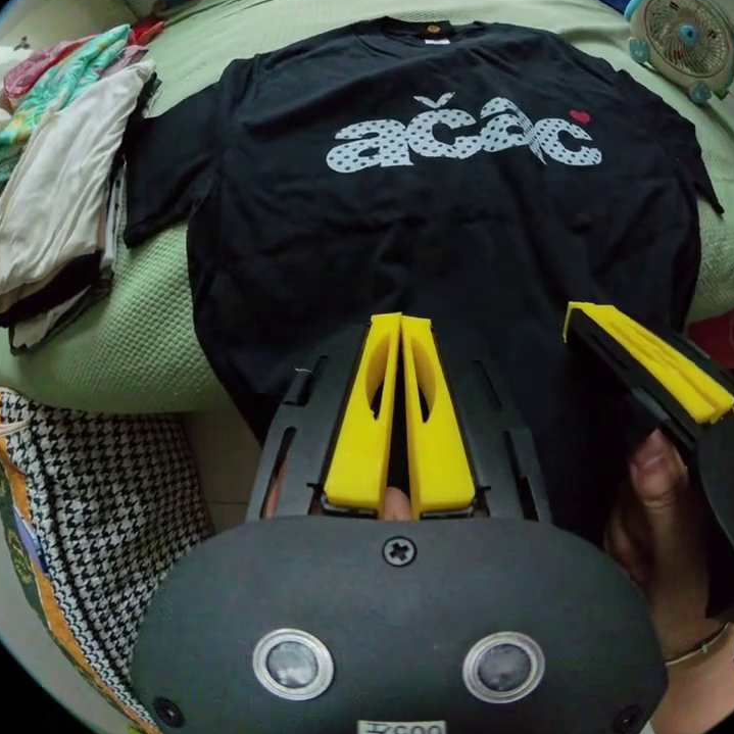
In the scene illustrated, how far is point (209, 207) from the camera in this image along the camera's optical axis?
19.7 centimetres

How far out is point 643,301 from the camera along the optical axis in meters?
0.15

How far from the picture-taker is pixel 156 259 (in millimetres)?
216

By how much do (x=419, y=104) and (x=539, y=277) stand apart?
0.648 ft

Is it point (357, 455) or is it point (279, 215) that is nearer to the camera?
point (357, 455)

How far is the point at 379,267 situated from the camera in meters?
0.19

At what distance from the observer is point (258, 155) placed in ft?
0.66

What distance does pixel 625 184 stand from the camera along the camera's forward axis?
157 millimetres

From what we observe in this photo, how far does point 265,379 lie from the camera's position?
20.3cm

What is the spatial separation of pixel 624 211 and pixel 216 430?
0.80 m

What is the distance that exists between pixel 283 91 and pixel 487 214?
0.25m

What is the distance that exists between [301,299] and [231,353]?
0.07 m

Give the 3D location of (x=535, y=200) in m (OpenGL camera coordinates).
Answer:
(0.128, 0.127, -0.171)

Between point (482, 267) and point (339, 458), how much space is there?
0.16 metres

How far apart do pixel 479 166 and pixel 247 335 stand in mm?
222

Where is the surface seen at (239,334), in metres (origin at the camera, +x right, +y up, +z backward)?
(-0.096, 0.023, -0.205)

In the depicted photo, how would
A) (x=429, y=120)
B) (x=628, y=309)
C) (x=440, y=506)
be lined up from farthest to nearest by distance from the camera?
1. (x=429, y=120)
2. (x=628, y=309)
3. (x=440, y=506)

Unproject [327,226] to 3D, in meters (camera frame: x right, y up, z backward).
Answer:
(-0.031, 0.101, -0.192)

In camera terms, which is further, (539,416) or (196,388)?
(196,388)

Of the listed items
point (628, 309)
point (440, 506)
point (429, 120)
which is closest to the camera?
point (440, 506)

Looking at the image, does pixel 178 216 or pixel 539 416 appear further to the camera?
pixel 178 216

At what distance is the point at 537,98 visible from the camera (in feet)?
0.57

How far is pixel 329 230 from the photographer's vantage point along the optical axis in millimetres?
192
